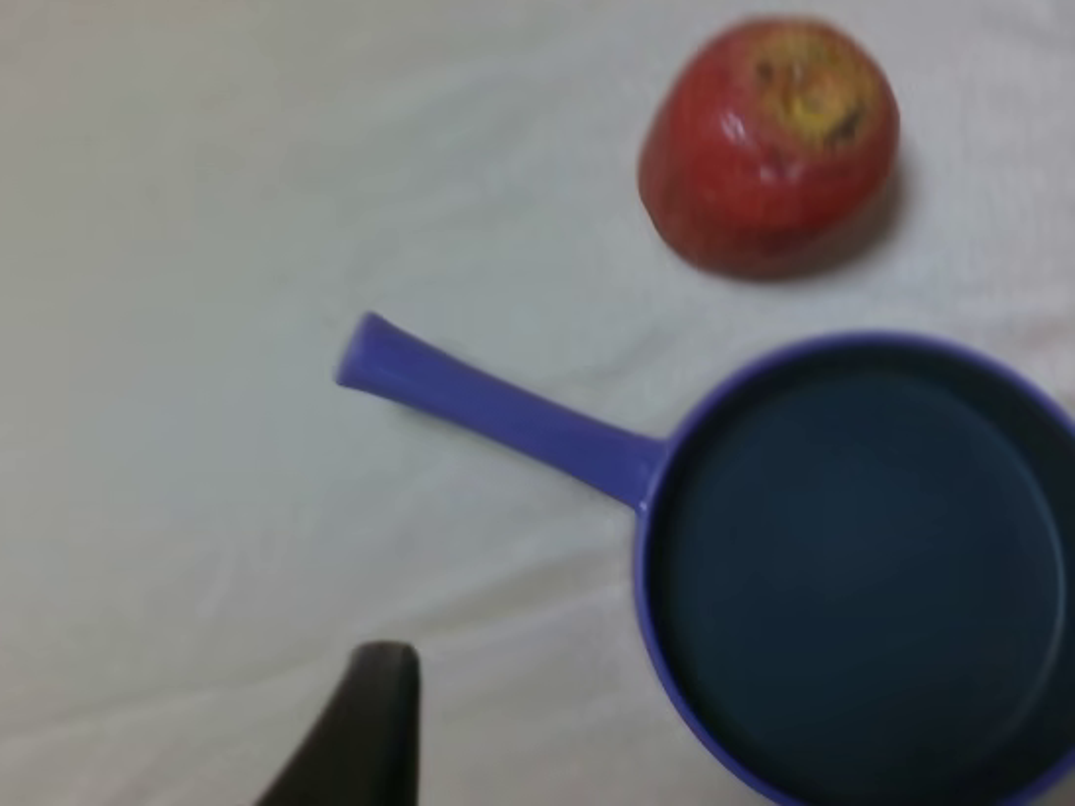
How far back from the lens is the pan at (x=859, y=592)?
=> Along the camera's viewing axis, the pan at (x=859, y=592) is 37.3 centimetres out.
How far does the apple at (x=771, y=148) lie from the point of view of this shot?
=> The apple at (x=771, y=148) sits 33.6 centimetres from the camera.
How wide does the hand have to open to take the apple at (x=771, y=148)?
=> To fit around the apple at (x=771, y=148), the fingers should spread 8.0 centimetres.
